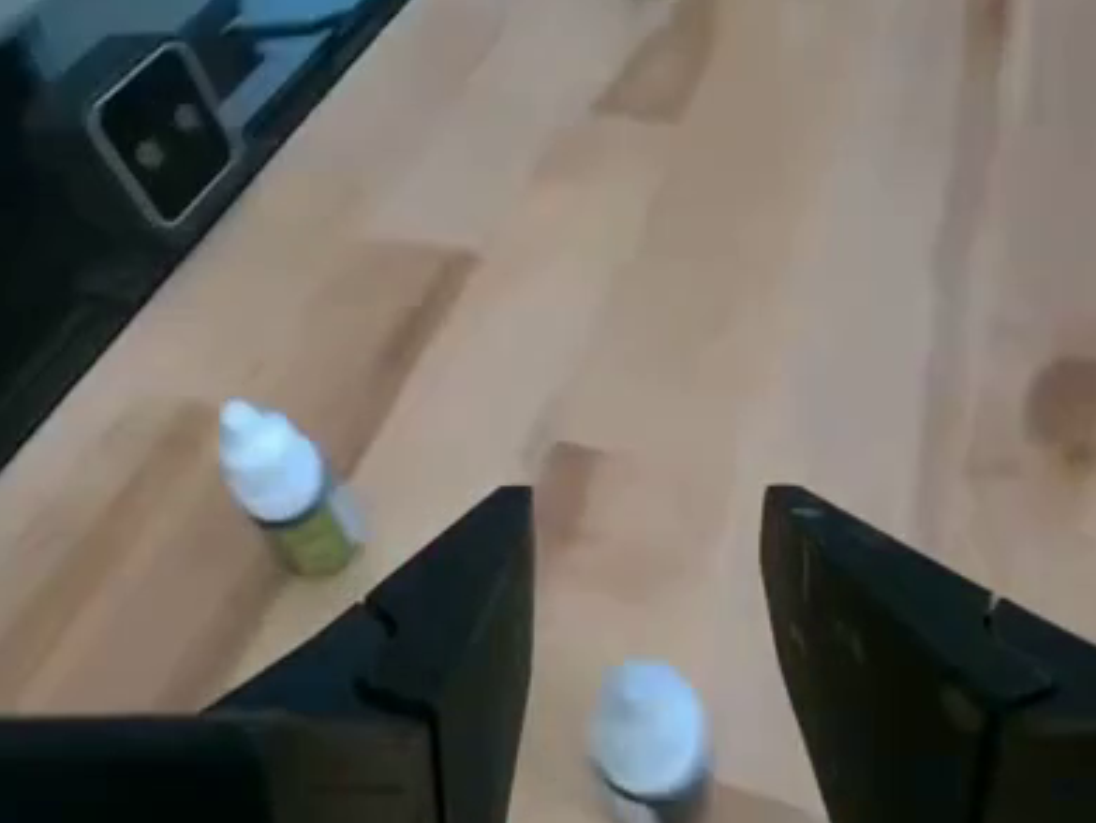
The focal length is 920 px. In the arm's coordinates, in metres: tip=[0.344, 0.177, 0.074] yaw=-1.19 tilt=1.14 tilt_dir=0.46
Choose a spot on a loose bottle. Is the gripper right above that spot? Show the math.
Loose bottle: at (639, 742)
Going straight down, the gripper lands at: (695, 688)
Error right in the image ≈ -0.008 m
Error up in the image ≈ -0.009 m
Image right, in the arm's axes = (cos(yaw), sin(yaw)) = (cos(-1.19), sin(-1.19)) = (0.372, -0.928)
Image up, in the arm's axes = (-sin(yaw), cos(yaw)) = (0.928, 0.372)
Move = error right × image right + error up × image up = -0.008 × (0.372, -0.928) + (-0.009) × (0.928, 0.372) = (-0.011, 0.004) m
New position = tip + move = (0.344, 0.177) + (-0.011, 0.004) = (0.333, 0.181) m
Length of the move = √((-0.011)² + 0.004²) = 0.012 m
Lined up (within 0.02 m)? 0.012 < 0.02, so yes
